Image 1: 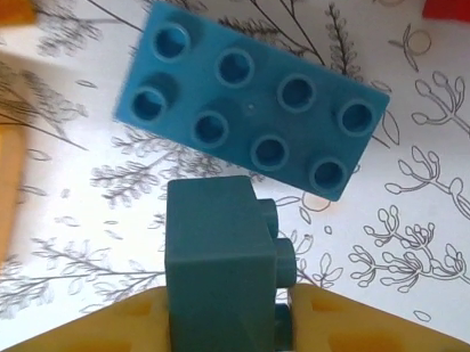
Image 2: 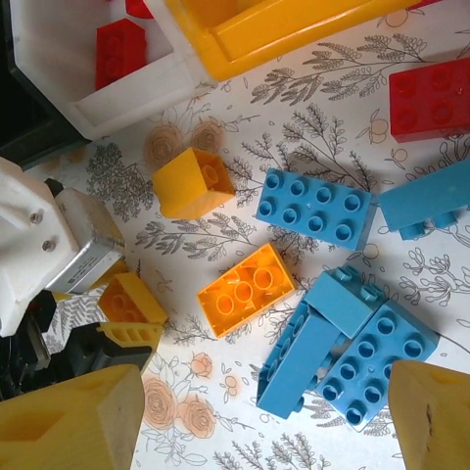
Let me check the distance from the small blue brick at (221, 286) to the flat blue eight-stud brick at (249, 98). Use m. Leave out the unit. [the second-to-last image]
0.050
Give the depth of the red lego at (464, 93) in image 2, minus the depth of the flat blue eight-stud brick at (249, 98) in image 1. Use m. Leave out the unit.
0.064
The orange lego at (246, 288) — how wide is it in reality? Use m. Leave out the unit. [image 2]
0.031
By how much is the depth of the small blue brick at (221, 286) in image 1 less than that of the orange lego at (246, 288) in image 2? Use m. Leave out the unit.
0.160
